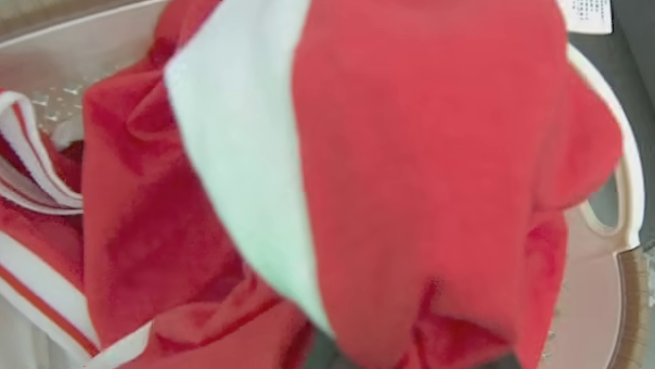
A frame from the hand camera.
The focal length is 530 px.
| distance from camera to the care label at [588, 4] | 8.8 inches |
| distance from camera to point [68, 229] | 8.9 inches |
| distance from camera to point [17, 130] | 7.7 inches |
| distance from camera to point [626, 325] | 8.3 inches |
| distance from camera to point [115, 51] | 9.0 inches |
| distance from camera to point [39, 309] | 8.3 inches |
